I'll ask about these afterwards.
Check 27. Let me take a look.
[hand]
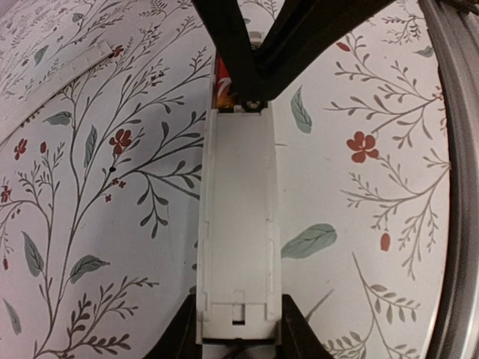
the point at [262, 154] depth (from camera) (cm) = 9.7
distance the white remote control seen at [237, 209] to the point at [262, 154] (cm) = 2.3
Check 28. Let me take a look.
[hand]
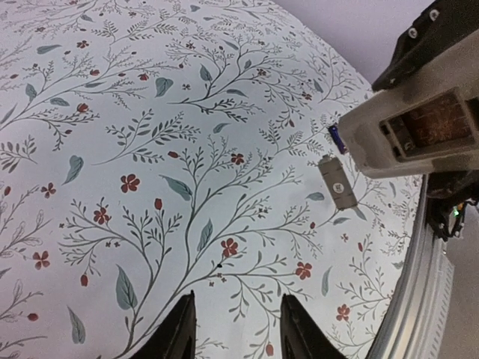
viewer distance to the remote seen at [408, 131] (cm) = 10.5
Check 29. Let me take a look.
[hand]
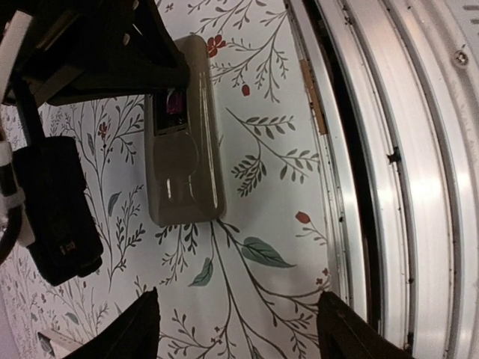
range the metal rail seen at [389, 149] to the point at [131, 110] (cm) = 19.7
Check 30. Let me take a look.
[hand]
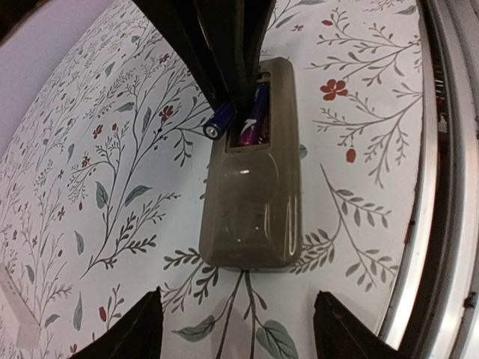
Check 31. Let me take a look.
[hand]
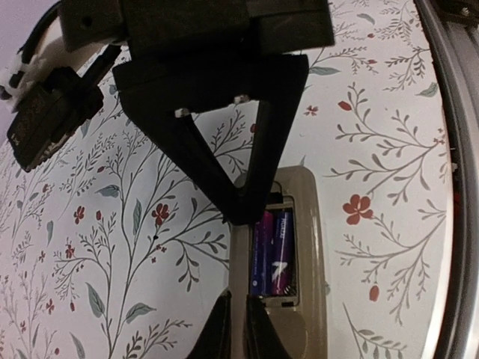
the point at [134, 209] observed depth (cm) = 18.6
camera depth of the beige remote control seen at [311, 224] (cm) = 12.3
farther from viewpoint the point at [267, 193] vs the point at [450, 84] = point at [450, 84]
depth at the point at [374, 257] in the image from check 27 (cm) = 10.0
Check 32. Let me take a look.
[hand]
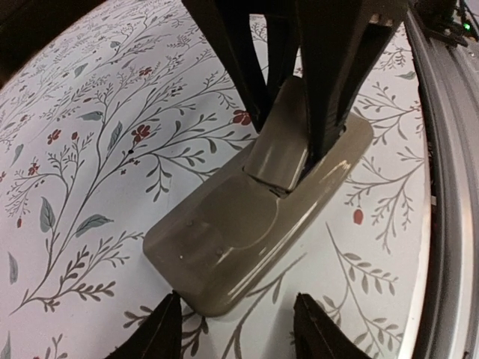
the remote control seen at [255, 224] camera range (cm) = 9.5
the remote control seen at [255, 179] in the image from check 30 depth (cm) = 11.7
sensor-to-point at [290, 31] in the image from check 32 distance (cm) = 11.2
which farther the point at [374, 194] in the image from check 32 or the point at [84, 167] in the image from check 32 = point at [84, 167] in the image from check 32
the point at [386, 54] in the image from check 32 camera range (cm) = 20.4
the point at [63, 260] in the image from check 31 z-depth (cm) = 18.6
